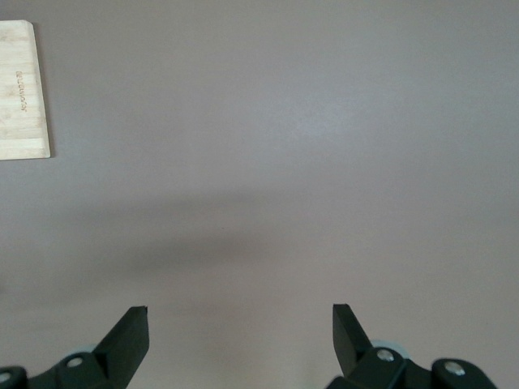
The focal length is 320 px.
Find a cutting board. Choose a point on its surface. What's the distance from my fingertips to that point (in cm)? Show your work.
Where the fingertips would meet: pixel (240, 309), depth ≈ 16.4 cm
Cutting board: pixel (24, 138), depth ≈ 58.0 cm
Ahead = object depth − fingertip depth = 58.0 − 16.4 = 41.6 cm
Right of the fingertips ≈ -43.1 cm
Down from the fingertips ≈ -16.7 cm
Straight-line distance = √(ahead² + right² + down²) = √(41.6² + (-43.1)² + (-16.7)²) = 62.2 cm
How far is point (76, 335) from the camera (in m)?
0.649
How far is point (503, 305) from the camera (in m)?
0.616
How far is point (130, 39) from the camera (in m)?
0.566
